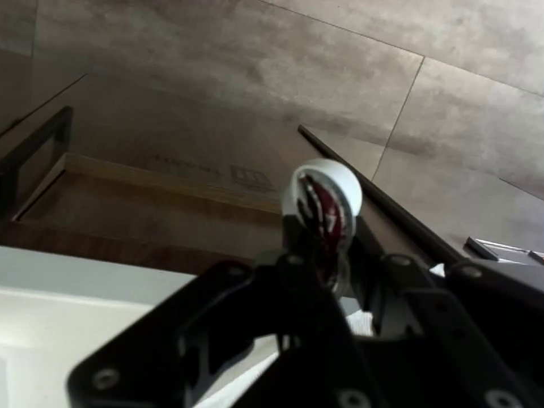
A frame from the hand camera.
### How far is the spot at pixel (35, 183) from me, looking through this camera?
339 millimeters

### Can you tell how far the small white container at (351, 185) is from the camera?
158 millimeters

### Which has the larger depth value, the spot at pixel (97, 336) or the spot at pixel (389, 159)?
the spot at pixel (389, 159)

### I'd like the distance from the camera to the spot at pixel (183, 35).
902 millimeters

### The spot at pixel (349, 122) and the spot at pixel (167, 102): which of them is farther from the lens?
the spot at pixel (349, 122)

### Would you say the spot at pixel (318, 139) lies more than 500 millimeters from where the camera is? (Y/N)
Y

